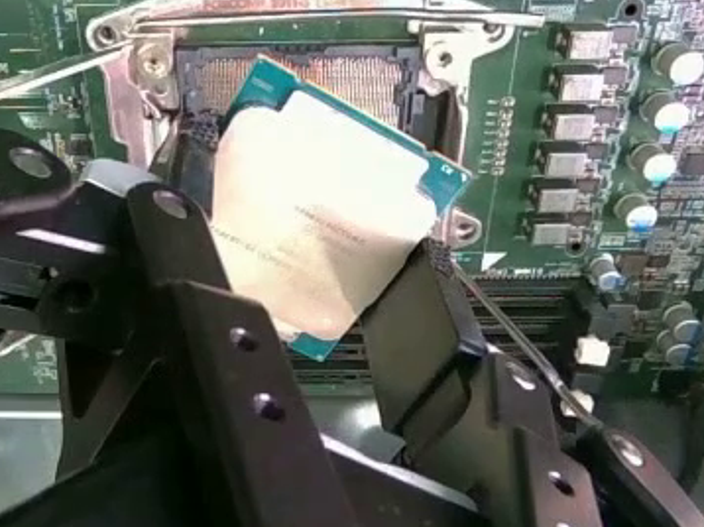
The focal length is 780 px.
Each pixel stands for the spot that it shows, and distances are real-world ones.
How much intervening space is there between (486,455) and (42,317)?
64mm

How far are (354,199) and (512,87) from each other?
2.86 inches

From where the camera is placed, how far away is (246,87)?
0.457ft

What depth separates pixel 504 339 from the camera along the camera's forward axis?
245 mm

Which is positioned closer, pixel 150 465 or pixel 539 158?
pixel 150 465

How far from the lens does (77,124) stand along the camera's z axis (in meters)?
0.197

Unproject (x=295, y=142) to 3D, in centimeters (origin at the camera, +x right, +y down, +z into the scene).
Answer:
(-1.0, -2.2, 14.2)

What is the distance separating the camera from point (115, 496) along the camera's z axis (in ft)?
0.225

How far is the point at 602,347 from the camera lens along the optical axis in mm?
227

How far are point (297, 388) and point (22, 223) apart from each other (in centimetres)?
4.2

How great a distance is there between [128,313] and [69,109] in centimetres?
10.7

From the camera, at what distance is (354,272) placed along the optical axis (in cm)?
15.9

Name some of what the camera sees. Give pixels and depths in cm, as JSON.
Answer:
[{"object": "cpu", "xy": [329, 213], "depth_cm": 15.1}]

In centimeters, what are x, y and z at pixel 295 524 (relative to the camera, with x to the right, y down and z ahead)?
(-0.5, 2.3, 6.8)

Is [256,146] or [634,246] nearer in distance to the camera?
[256,146]

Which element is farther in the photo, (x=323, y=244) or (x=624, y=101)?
(x=624, y=101)

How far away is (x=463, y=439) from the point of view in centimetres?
11.8

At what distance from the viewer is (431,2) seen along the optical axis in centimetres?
18.5
